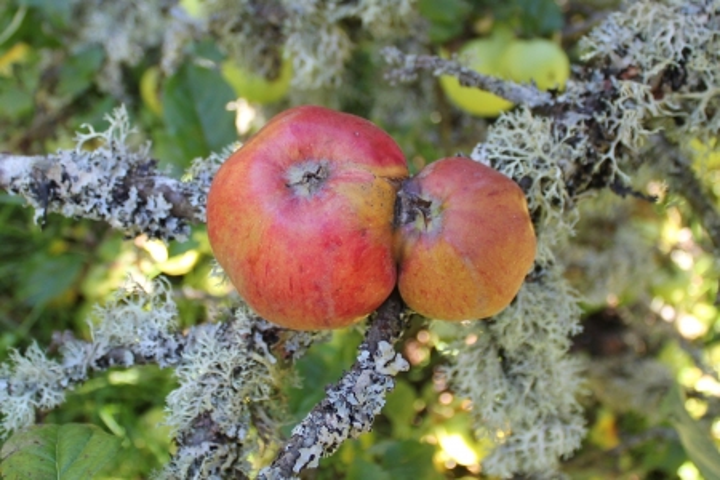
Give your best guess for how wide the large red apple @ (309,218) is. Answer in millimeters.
69 millimeters

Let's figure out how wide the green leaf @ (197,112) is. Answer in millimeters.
42 millimeters

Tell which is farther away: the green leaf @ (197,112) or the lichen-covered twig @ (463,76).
the green leaf

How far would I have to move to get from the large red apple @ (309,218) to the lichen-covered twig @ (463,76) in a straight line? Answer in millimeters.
108 millimeters

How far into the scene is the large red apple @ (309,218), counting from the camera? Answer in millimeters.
293 millimeters

